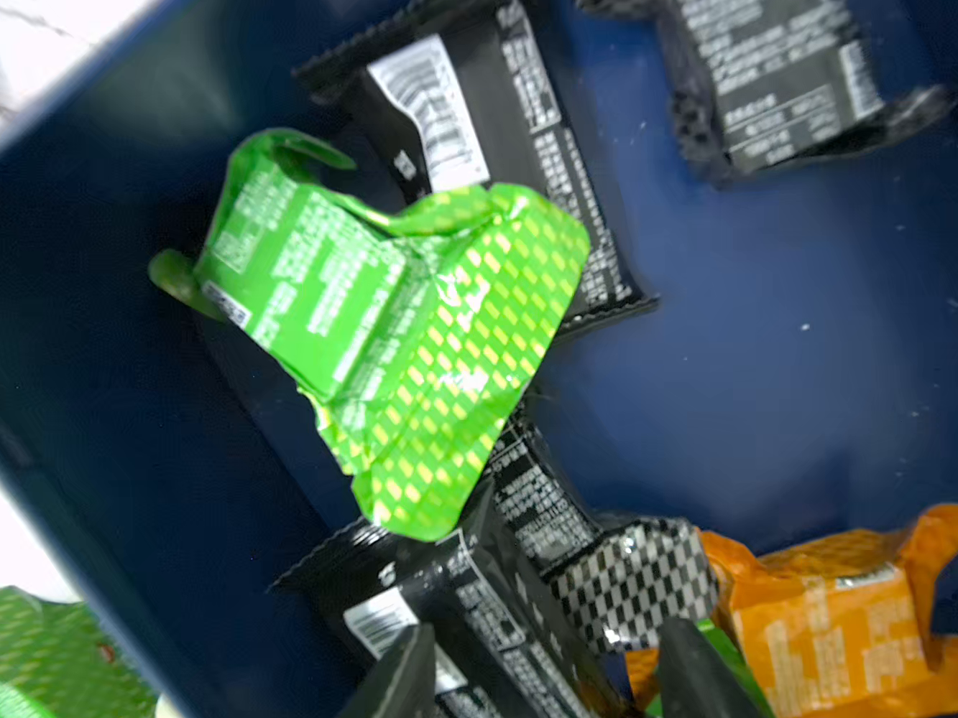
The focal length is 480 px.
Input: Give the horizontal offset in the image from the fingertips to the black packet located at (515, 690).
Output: The lateral move that lines the hand up with the black packet located at (515, 690) is 0.6 centimetres to the left.
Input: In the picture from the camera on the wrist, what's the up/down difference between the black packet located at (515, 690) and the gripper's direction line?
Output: Seen from the wrist camera, the black packet located at (515, 690) sits off the gripper axis vertically, at 1.4 centimetres down.
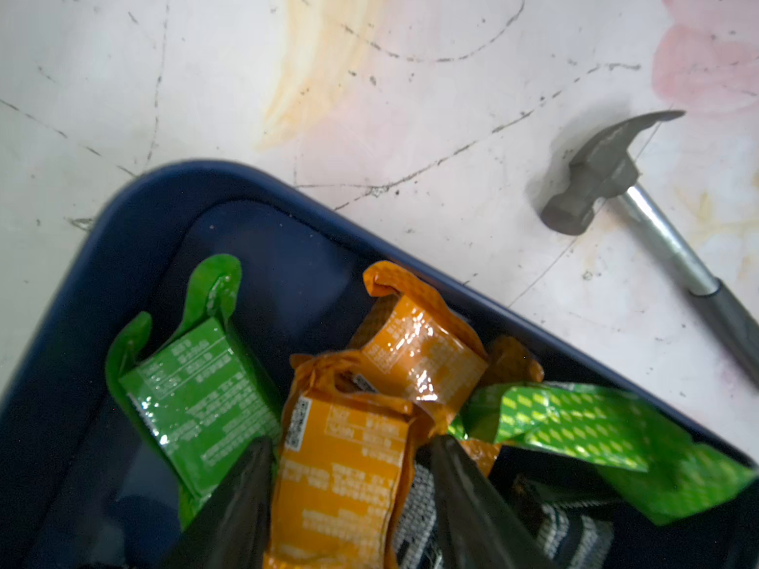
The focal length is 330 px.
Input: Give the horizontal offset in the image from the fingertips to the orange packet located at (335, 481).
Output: The lateral move that lines the hand up with the orange packet located at (335, 481) is 0.4 centimetres to the left.
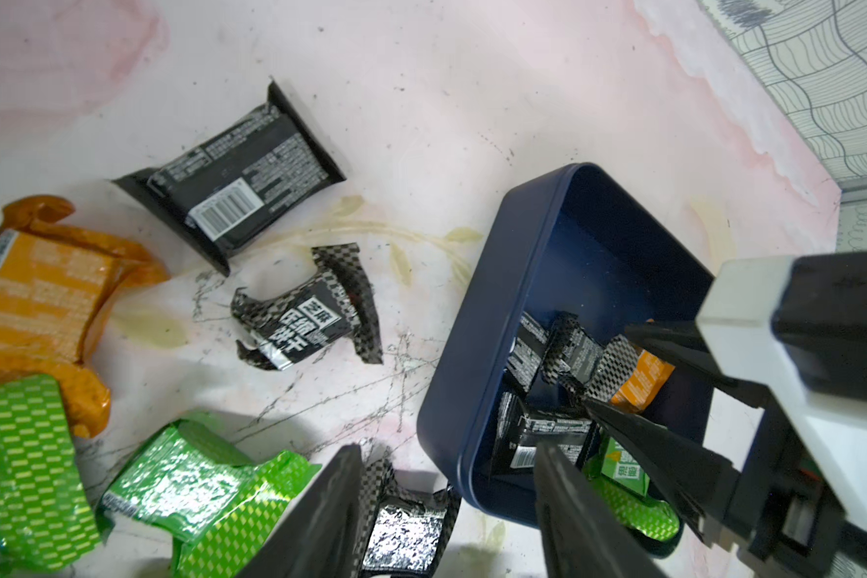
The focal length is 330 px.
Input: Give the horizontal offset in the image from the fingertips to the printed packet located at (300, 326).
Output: The lateral move that lines the hand up with the printed packet located at (300, 326) is 6.9 centimetres to the left.
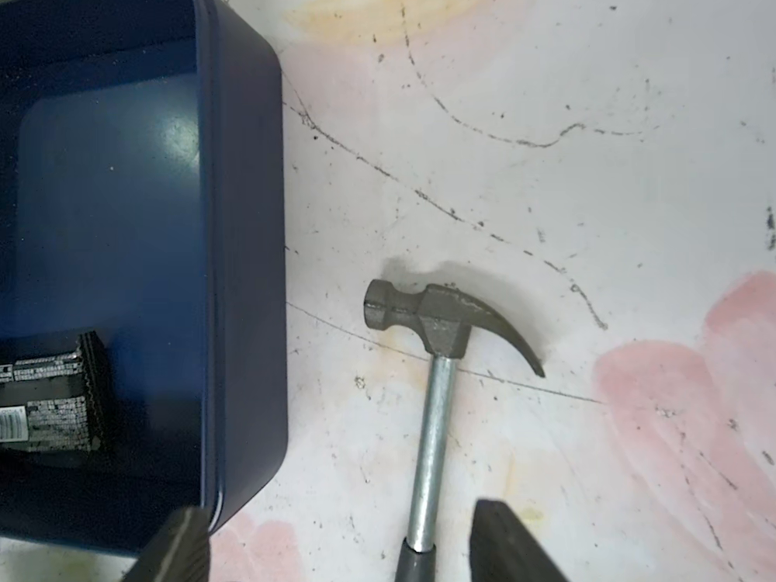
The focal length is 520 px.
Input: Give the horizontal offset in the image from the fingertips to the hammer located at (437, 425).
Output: The lateral move that lines the hand up with the hammer located at (437, 425) is 3.6 centimetres to the right.
